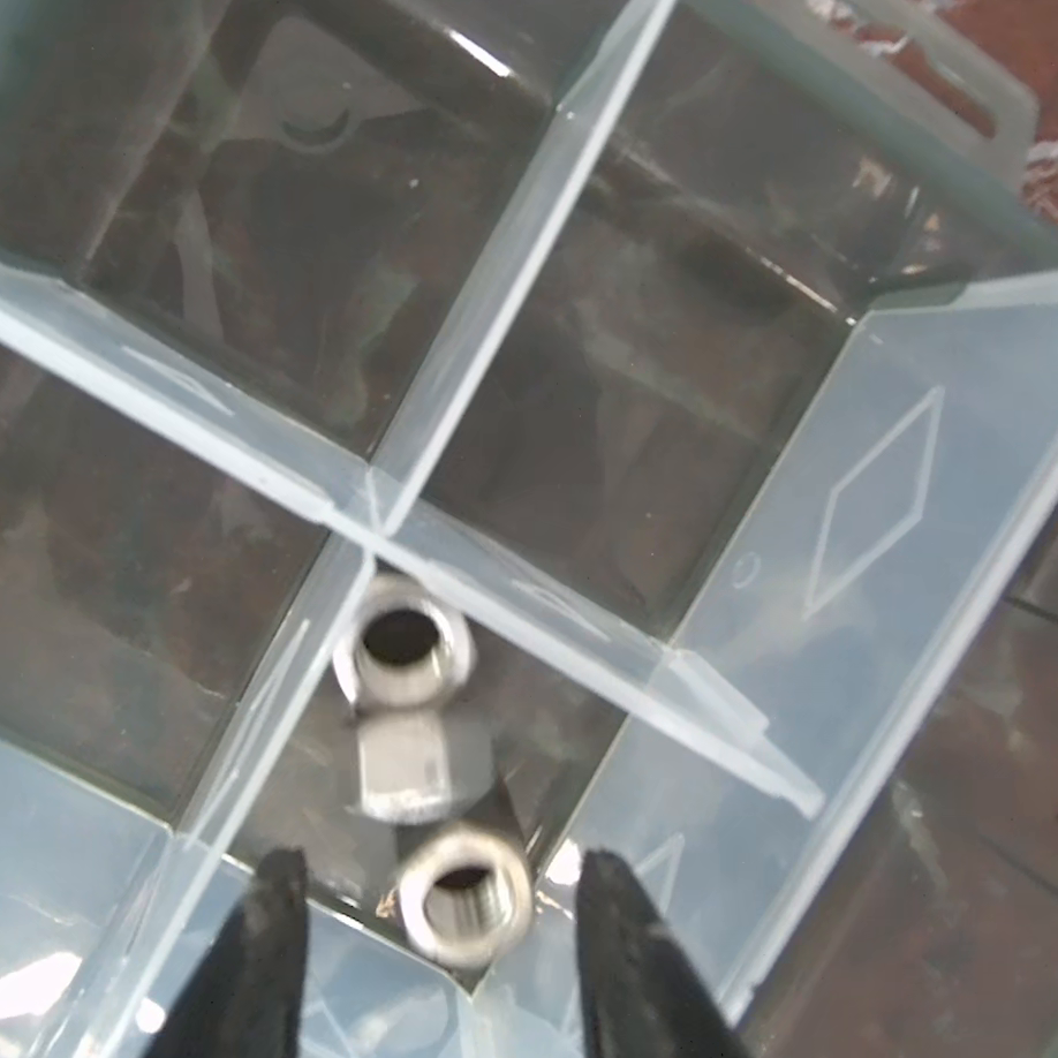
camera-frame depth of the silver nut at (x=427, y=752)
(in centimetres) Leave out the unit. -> 13.3
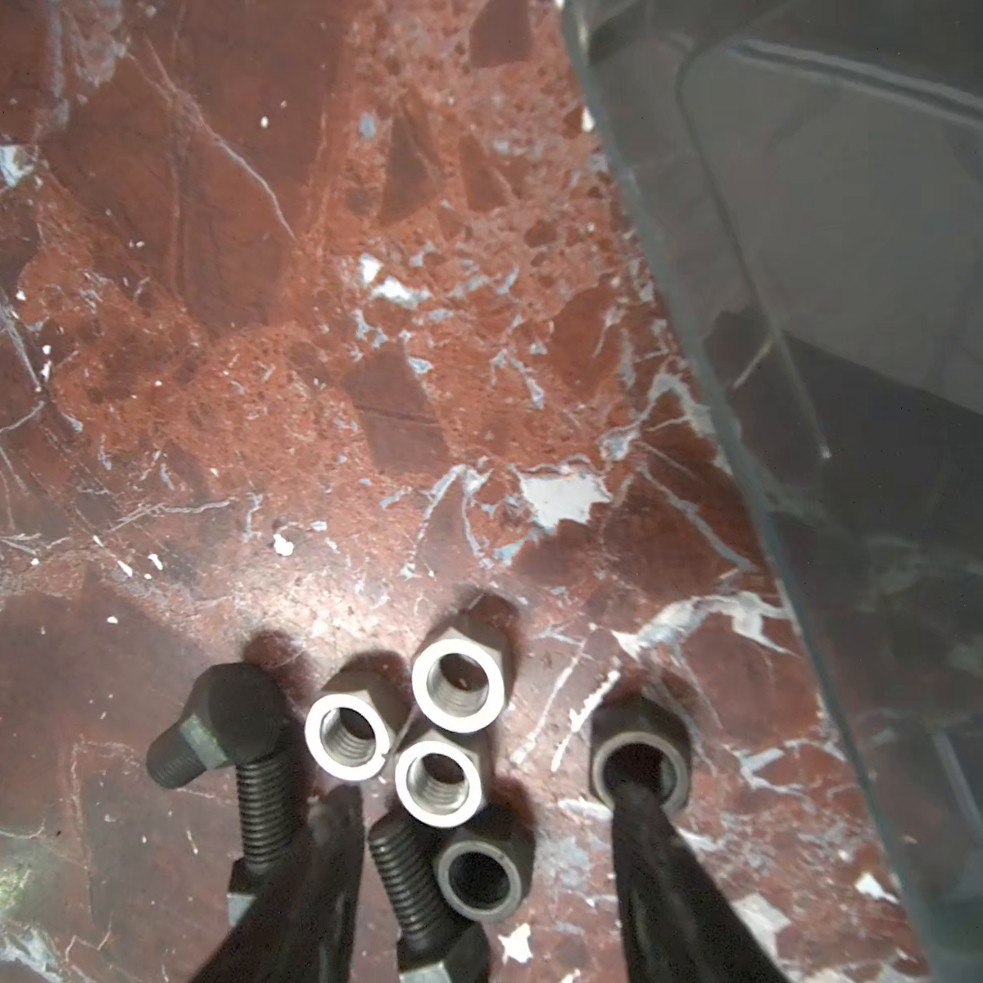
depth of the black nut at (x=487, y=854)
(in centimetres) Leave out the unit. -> 14.3
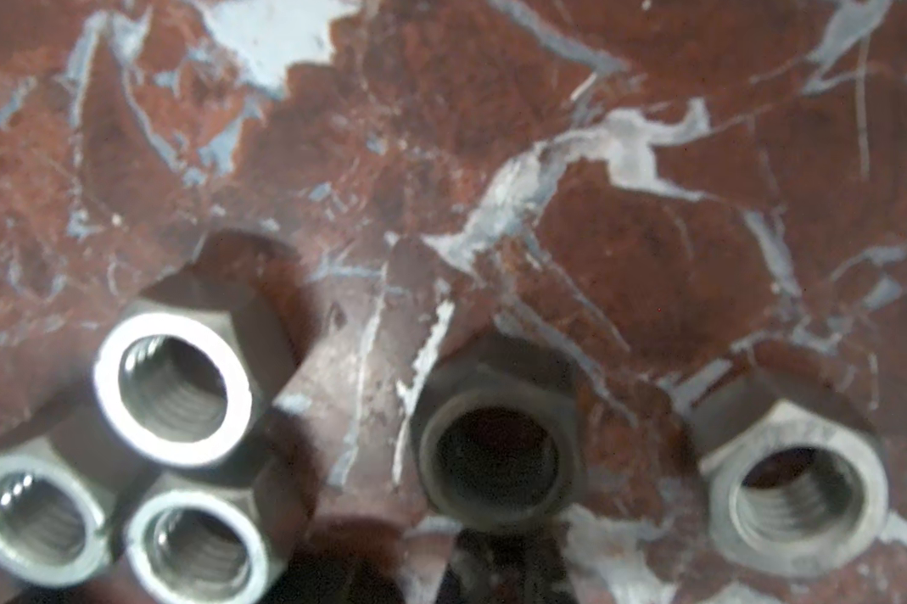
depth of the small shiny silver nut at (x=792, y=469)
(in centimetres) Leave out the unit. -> 9.0
